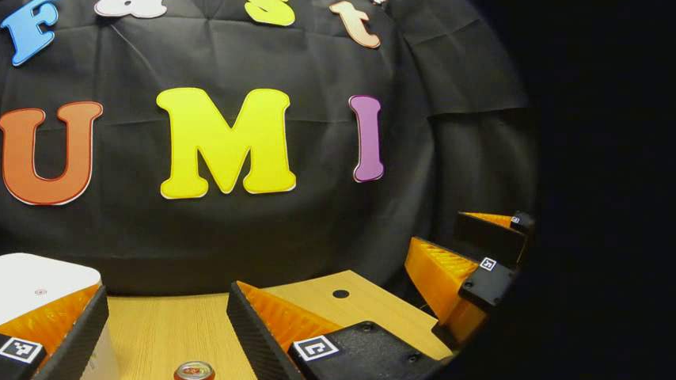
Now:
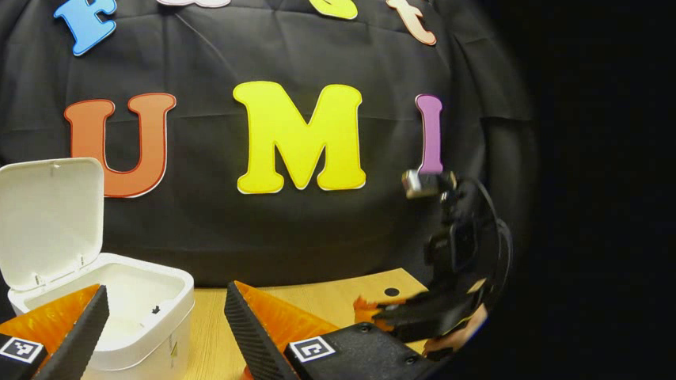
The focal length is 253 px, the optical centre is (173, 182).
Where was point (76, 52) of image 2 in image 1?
[14, 62]
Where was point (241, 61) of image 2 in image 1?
[167, 69]
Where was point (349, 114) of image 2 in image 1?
[276, 117]
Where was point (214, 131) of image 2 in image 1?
[139, 138]
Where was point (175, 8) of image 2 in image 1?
[112, 19]
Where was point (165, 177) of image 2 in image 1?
[90, 184]
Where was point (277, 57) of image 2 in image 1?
[204, 64]
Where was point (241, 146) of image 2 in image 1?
[164, 152]
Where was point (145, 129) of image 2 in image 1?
[72, 137]
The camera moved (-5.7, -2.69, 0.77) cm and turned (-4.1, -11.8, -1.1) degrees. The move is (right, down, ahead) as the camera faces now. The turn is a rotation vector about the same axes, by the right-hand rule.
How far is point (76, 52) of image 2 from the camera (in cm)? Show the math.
Match in image 1: (14, 62)
Lens distortion: too large to triangulate
Estimated depth ≈ 62.6 cm
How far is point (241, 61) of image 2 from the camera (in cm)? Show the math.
Match in image 1: (167, 69)
Lens distortion: too large to triangulate
Estimated depth ≈ 54.3 cm
